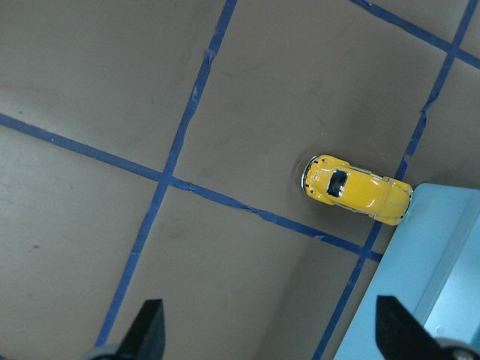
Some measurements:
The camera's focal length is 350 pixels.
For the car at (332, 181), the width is 4.1 centimetres.
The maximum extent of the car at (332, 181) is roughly 11.7 centimetres.
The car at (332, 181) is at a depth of 34.7 centimetres.
